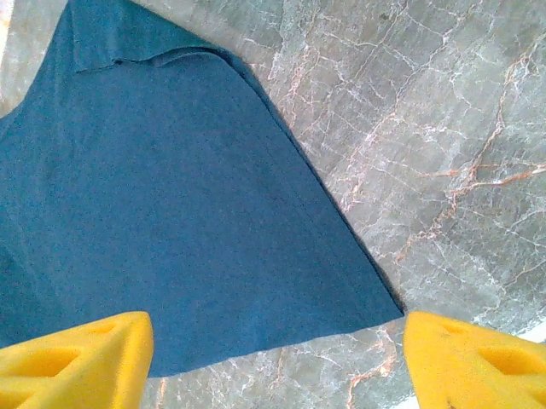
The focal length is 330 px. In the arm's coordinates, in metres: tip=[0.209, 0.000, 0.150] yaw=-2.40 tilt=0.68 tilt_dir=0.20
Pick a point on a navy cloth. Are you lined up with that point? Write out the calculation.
Navy cloth: pixel (162, 193)
Where the gripper would land if lowered straight down: (404, 235)
Error right in the picture ≈ -0.225 m
Error up in the picture ≈ 0.013 m
Picture right, in the arm's axes = (cos(yaw), sin(yaw)) = (cos(-2.40), sin(-2.40)) = (-0.737, -0.675)
Picture up, in the arm's axes = (-sin(yaw), cos(yaw)) = (0.675, -0.737)
Move = error right × picture right + error up × picture up = -0.225 × (-0.737, -0.675) + 0.013 × (0.675, -0.737) = (0.175, 0.142) m
Goal = tip + move = (0.209, 0.000) + (0.175, 0.142) = (0.384, 0.142) m
Distance to move = √(0.175² + 0.142²) = 0.225 m
Lined up (within 0.02 m)? 0.225 ≥ 0.02, so no
